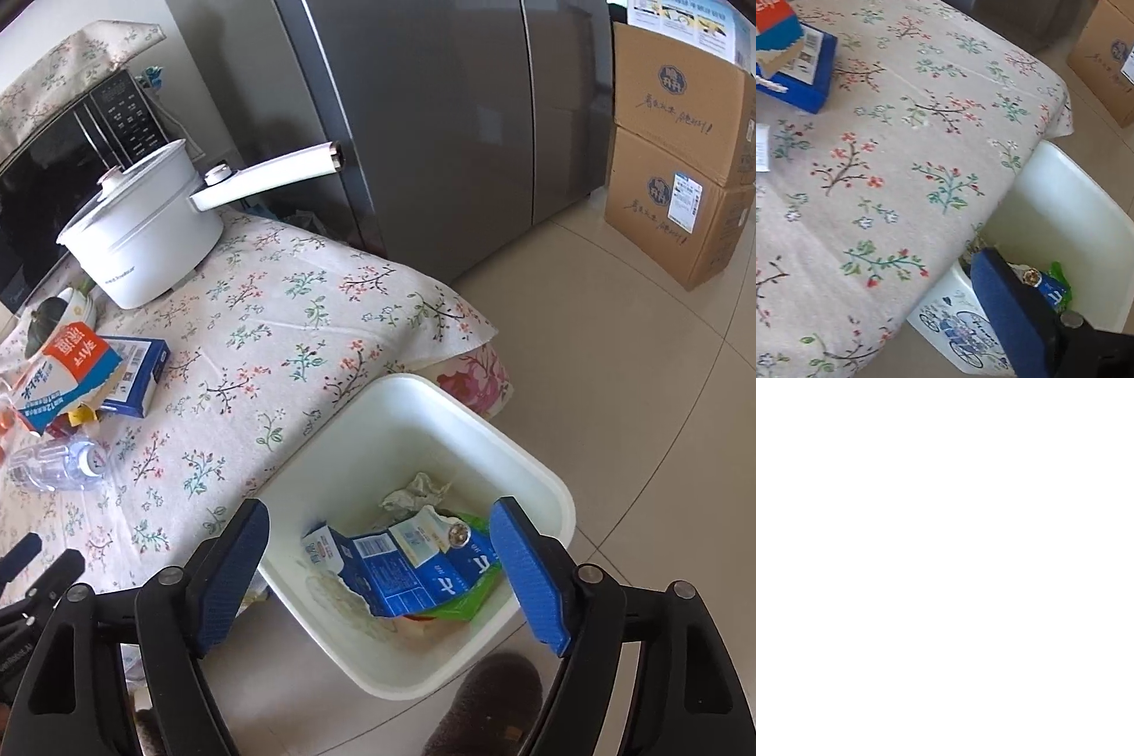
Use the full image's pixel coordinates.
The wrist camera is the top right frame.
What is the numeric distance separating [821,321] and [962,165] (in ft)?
0.523

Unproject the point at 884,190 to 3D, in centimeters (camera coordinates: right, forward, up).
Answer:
(-4.3, 23.5, -0.1)

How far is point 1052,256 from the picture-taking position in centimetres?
48.6

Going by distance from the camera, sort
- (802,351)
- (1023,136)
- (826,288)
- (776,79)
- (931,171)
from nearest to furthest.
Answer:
(802,351) → (826,288) → (776,79) → (931,171) → (1023,136)

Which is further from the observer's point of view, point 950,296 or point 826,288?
point 950,296

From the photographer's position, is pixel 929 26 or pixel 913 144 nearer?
pixel 913 144

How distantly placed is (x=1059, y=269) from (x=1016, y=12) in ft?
1.788

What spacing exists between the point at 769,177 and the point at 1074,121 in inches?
35.56

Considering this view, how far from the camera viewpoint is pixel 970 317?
325mm

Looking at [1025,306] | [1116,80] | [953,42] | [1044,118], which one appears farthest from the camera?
[1116,80]

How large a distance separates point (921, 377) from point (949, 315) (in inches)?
7.01

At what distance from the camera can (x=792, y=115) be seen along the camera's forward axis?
0.243m

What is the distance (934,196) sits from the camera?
0.804 feet

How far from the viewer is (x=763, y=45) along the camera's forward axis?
0.596 feet

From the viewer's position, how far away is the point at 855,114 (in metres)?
0.265

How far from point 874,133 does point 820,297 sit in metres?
0.136

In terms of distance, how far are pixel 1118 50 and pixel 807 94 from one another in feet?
3.463

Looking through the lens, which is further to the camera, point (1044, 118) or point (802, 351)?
point (1044, 118)

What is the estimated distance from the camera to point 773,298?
0.169 m

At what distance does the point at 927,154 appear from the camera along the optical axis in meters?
0.265

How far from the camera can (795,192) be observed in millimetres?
210

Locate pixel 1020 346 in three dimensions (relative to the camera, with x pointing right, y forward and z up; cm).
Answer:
(2.3, 8.3, -4.2)

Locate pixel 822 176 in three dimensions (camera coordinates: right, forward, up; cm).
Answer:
(-8.6, 22.4, 0.9)
